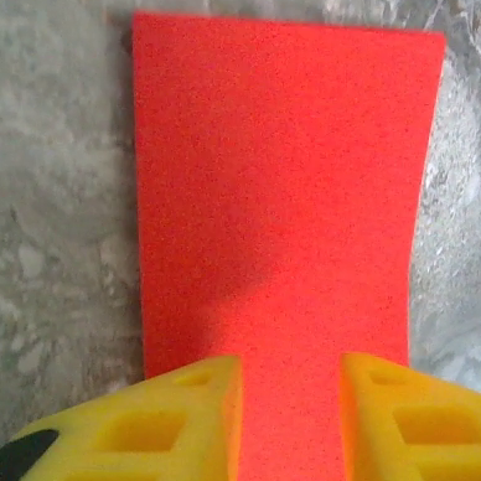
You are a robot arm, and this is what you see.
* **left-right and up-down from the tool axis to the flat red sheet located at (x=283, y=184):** left: 1 millimetre, then up: 31 millimetres
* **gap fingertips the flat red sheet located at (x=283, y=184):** 39 millimetres
